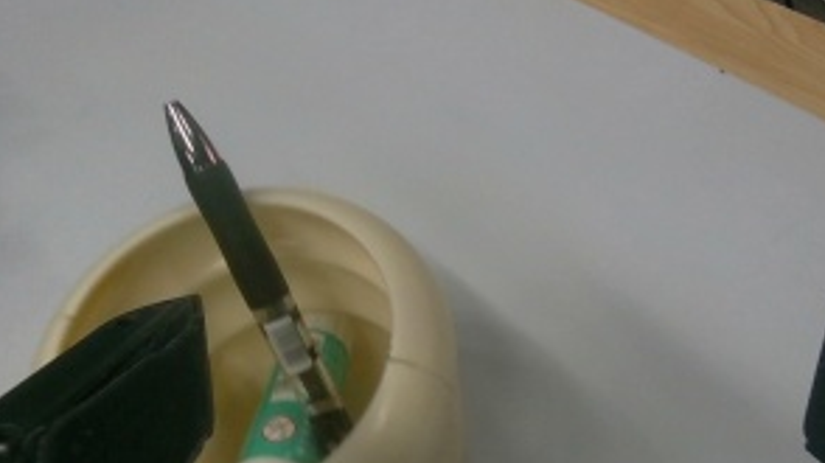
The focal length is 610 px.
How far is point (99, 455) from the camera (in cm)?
6.3
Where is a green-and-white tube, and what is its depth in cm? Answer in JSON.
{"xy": [287, 425], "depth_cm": 18.0}
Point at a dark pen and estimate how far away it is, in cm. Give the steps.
Position in the image: (251, 270)
Endpoints: (237, 283), (277, 264)
Apparent size = √((277 − 237)² + (283 − 264)²) = 44 px
Actual size ≈ 1.1 cm
Distance = focal length × actual size ÷ apparent size = 610 × 1.1 ÷ 44 = 15.2 cm
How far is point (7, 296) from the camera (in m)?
0.269
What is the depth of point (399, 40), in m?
0.339
